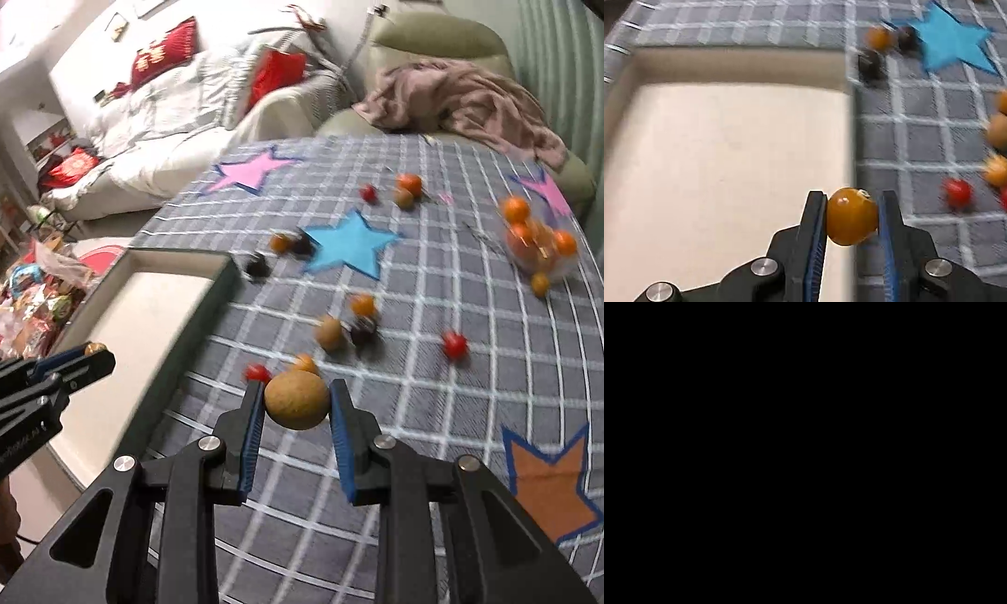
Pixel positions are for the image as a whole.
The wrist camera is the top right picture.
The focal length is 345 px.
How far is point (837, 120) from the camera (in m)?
0.274
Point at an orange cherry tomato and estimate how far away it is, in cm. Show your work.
Position in the image: (852, 216)
Edges: (851, 187), (851, 245)
Span in pixels = 245 − 187 = 58 px
Physical span ≈ 2.0 cm
Depth = focal length × physical span / span in pixels = 345 × 2.0 / 58 = 11.9 cm
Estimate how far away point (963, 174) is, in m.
0.253
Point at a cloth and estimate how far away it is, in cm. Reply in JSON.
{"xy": [972, 133], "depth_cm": 27.8}
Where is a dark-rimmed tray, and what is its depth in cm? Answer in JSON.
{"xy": [715, 190], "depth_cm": 22.5}
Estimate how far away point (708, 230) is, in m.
0.206
